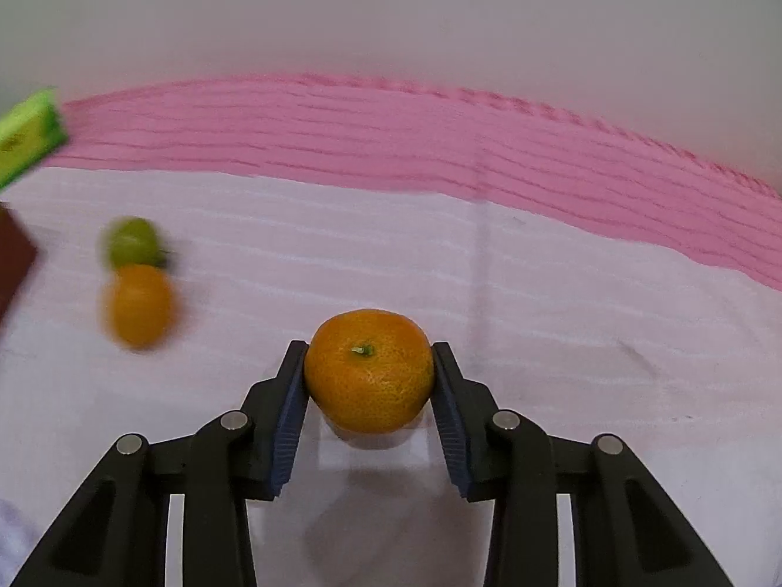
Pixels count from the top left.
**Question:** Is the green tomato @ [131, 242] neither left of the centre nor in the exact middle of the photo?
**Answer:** No.

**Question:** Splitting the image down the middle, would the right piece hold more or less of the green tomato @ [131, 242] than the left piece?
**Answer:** Less.

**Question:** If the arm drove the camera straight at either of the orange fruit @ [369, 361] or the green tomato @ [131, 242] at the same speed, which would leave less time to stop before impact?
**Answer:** The orange fruit.

